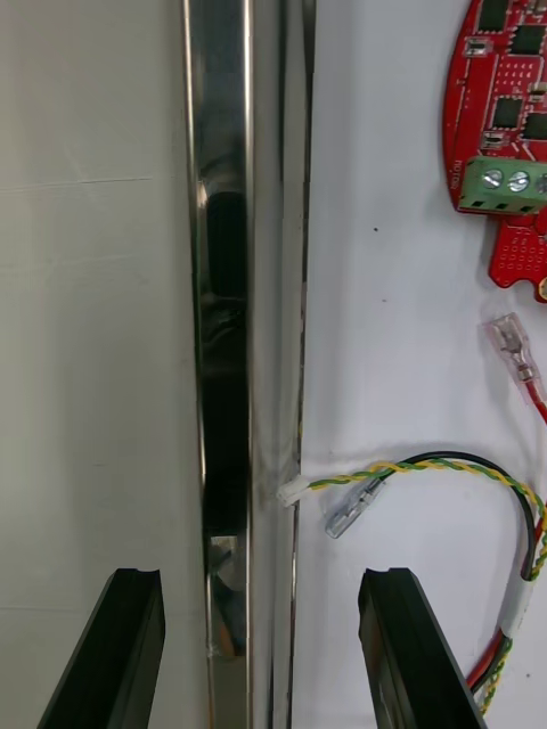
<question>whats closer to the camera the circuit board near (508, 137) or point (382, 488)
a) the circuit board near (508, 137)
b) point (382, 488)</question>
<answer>a</answer>
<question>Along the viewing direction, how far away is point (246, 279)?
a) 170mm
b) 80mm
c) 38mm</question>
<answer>b</answer>
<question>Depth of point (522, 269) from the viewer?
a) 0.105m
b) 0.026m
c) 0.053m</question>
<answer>a</answer>
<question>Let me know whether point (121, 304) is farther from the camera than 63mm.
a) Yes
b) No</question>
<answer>a</answer>
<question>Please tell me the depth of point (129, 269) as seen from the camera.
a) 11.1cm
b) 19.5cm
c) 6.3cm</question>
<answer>a</answer>
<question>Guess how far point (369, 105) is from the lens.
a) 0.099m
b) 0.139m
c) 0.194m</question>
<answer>a</answer>
